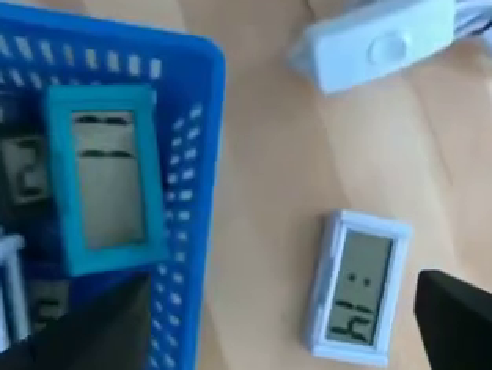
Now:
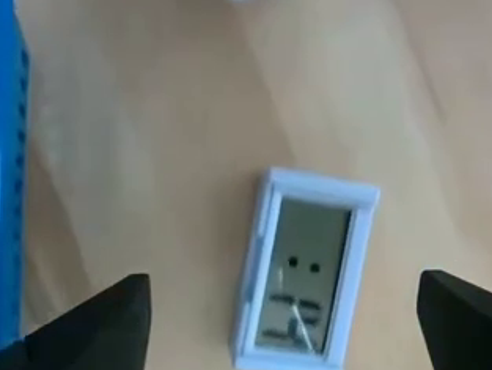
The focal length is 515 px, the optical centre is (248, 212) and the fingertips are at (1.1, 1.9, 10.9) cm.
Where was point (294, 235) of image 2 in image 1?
[354, 257]
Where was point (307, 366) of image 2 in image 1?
[362, 353]
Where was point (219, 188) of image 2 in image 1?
[297, 223]
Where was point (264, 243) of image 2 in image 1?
[334, 262]
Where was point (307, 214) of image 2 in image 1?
[363, 243]
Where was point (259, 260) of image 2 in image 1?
[330, 275]
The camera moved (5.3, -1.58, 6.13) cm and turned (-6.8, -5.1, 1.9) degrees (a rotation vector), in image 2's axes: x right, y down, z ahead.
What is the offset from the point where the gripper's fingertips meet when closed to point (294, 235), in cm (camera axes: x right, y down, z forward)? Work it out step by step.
Same point in image 1: (354, 257)
Lens distortion: small
Without the rotation = (354, 257) rotated by (6.8, 5.1, -1.9) degrees = (403, 192)
Shift in x = 403 − 294 = 109 px
Pixels from centre = 403 − 248 = 155 px
Depth = (focal length × move right − pixels from centre × move ahead) ÷ shift = (515 × 5.3 − 155 × 6.13) ÷ 109 = (2729.5 − 950.15) ÷ 109 = 1779.35 ÷ 109 = 16.3 cm
Right of the camera = (x − centre x) × depth ÷ focal length = (294 − 248) × 16.3 ÷ 515 = 1.5 cm
Down from the camera = (y − centre y) × depth ÷ focal length = (235 − 212) × 16.3 ÷ 515 = 0.7 cm
Offset = (right, down, depth) − fingertips = (1.5, 0.7, 16.3) − (1.1, 1.9, 10.9) = (0.4, -1.2, 5.4) cm
If I closed now, would that point be between the fingertips? no
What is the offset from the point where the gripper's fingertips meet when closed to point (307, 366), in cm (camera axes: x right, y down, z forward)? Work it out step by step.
Same point in image 1: (362, 353)
Lens distortion: small
Without the rotation = (362, 353) rotated by (6.8, 5.1, -1.9) degrees = (411, 287)
Shift in x = 411 − 307 = 104 px
Pixels from centre = 411 − 248 = 163 px
Depth = (focal length × move right − pixels from centre × move ahead) ÷ shift = (515 × 5.3 − 163 × 6.13) ÷ 104 = (2729.5 − 999.19) ÷ 104 = 1730.31 ÷ 104 = 16.6 cm
Right of the camera = (x − centre x) × depth ÷ focal length = (307 − 248) × 16.6 ÷ 515 = 1.9 cm
Down from the camera = (y − centre y) × depth ÷ focal length = (366 − 212) × 16.6 ÷ 515 = 5.0 cm
Offset = (right, down, depth) − fingertips = (1.9, 5.0, 16.6) − (1.1, 1.9, 10.9) = (0.8, 3.1, 5.7) cm
If I closed now, would that point be between the fingertips? no
